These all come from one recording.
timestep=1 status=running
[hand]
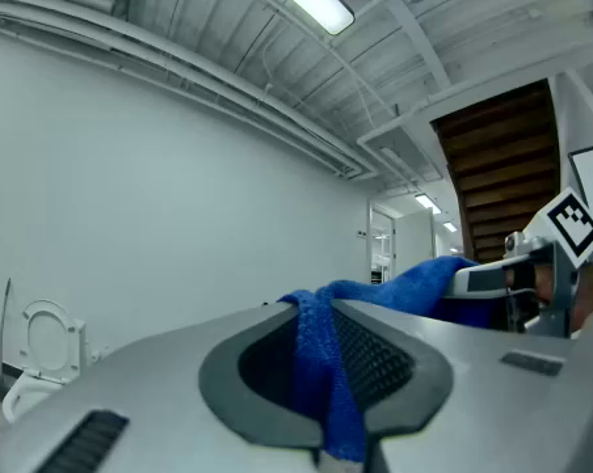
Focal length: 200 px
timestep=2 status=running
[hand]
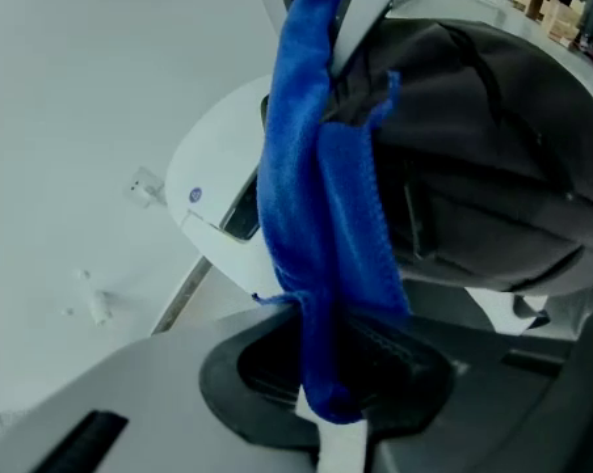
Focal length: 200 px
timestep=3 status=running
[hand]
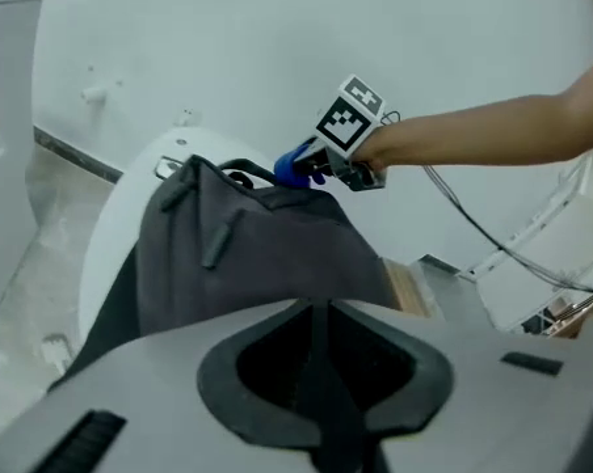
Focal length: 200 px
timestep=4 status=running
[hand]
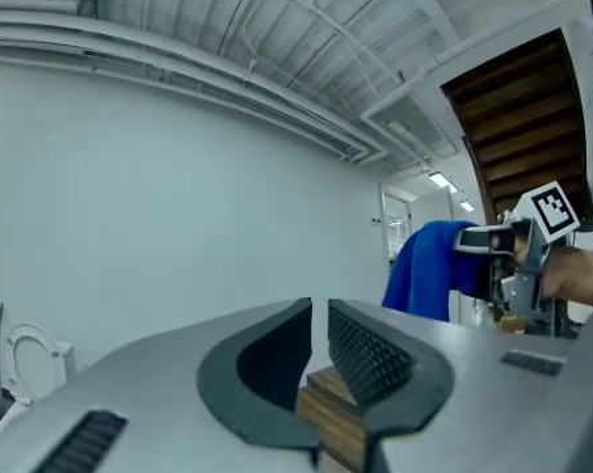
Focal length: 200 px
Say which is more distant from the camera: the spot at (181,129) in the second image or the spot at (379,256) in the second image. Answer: spot at (181,129) in the second image
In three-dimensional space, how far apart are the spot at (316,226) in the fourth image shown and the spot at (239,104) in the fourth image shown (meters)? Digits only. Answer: 1.40
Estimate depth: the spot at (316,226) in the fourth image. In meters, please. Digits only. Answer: 2.05
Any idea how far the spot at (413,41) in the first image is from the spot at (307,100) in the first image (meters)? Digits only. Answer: 1.21
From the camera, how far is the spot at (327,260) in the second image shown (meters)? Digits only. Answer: 0.11
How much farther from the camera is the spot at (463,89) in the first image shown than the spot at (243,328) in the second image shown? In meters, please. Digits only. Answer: 0.96
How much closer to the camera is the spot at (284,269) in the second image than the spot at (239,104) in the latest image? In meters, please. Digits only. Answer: 1.40
